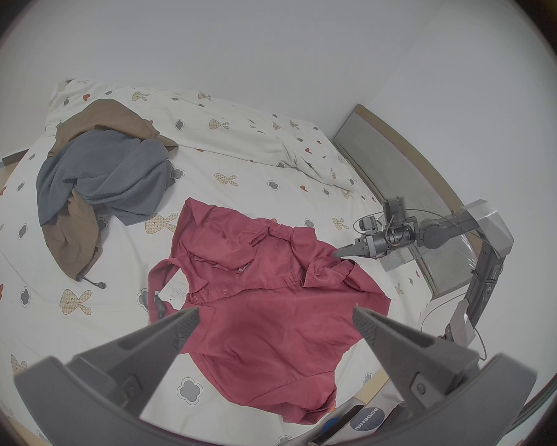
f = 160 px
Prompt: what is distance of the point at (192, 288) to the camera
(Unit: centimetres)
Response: 26.1

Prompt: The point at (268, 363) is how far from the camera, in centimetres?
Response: 23.1

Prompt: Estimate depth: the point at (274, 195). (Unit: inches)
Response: 22.4

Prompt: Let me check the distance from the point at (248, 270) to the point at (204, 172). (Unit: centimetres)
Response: 34.5

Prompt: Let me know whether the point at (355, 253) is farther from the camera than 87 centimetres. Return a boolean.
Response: False

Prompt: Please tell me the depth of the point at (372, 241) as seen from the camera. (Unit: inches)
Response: 13.5

